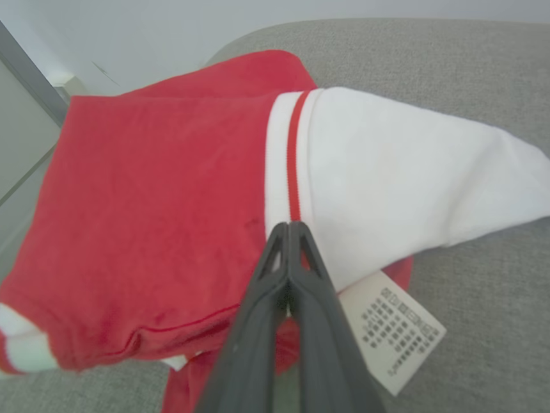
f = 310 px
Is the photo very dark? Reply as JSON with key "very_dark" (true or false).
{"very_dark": false}
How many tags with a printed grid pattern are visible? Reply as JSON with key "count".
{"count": 1}
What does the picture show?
A dark gripper is in front of a red and white piece of fabric with striped bands and a patterned tag, lying on a grey textured surface.
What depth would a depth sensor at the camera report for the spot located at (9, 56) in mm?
604 millimetres
